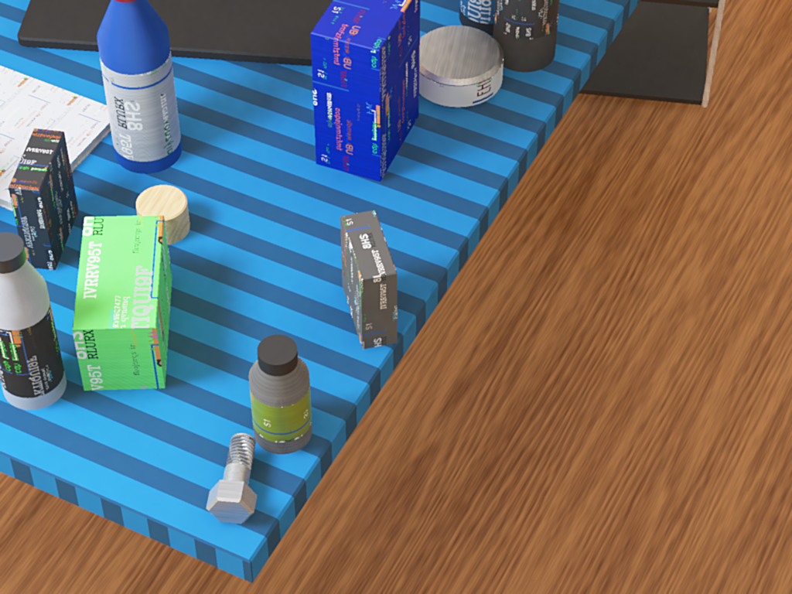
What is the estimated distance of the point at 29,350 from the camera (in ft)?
4.516

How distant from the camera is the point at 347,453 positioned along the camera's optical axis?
2504 mm

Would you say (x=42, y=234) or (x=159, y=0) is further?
(x=159, y=0)

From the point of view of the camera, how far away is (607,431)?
2.531 m

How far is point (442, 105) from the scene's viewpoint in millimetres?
1665

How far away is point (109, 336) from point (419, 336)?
1283 millimetres

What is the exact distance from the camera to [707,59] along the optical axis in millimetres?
3073

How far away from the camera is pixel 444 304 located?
2.693 meters

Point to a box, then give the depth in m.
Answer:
(123,303), 1.403 m

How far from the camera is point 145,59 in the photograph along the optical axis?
4.974 feet

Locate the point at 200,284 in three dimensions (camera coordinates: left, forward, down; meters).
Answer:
(0.164, 1.519, -0.011)

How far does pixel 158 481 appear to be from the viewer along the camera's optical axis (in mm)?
1380

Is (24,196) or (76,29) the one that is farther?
(76,29)

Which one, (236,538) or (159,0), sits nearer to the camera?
(236,538)

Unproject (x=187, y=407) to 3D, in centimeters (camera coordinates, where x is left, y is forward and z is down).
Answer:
(16.5, 142.9, 8.8)

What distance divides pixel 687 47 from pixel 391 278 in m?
1.786

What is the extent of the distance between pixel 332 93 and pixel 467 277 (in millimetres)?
1203

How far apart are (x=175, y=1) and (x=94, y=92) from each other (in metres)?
0.138
